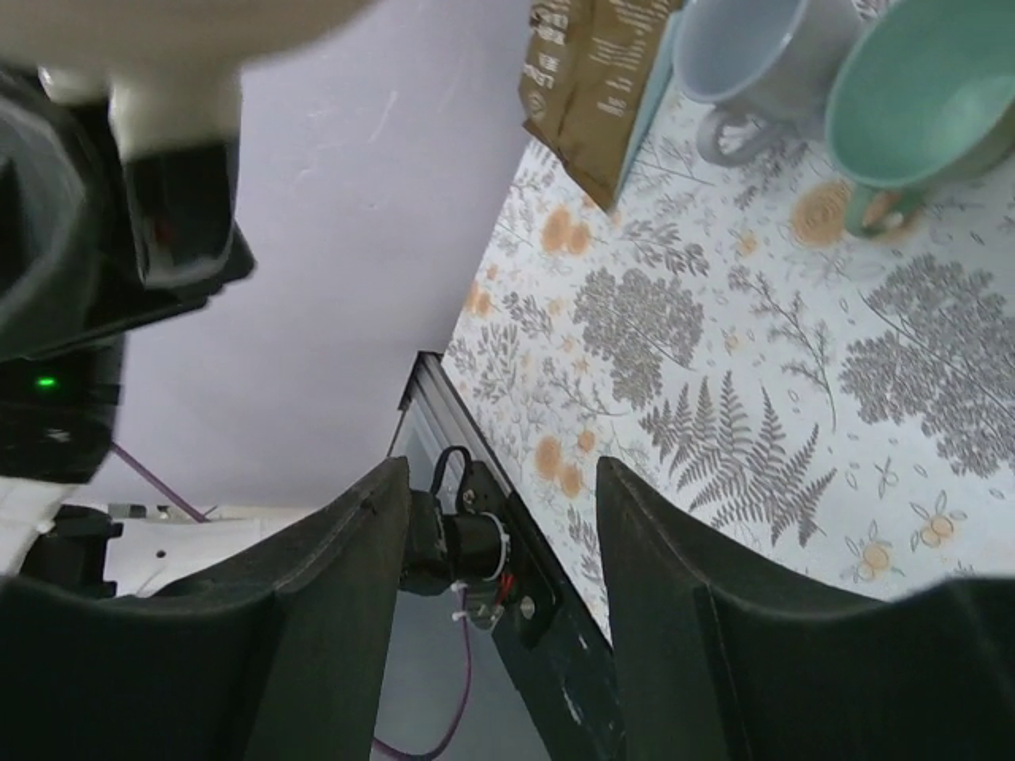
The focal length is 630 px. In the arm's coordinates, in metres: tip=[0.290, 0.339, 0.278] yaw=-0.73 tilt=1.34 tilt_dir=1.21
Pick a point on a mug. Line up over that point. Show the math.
Mug: at (758, 86)
Going straight down, the gripper lands at: (983, 511)
Gap right in the picture ≈ -0.026 m
Gap up in the picture ≈ 0.210 m
Picture right, in the arm's axes = (cos(yaw), sin(yaw)) = (cos(-0.73), sin(-0.73)) = (0.745, -0.667)
Picture up, in the arm's axes = (-sin(yaw), cos(yaw)) = (0.667, 0.745)
Move = gap right · picture right + gap up · picture up = -0.026 · (0.745, -0.667) + 0.210 · (0.667, 0.745) = (0.121, 0.174) m
Target = tip + move = (0.290, 0.339) + (0.121, 0.174) = (0.411, 0.513) m
Length of the move = √(0.121² + 0.174²) = 0.212 m
Already lined up (within 0.02 m)? 0.212 ≥ 0.02, so no
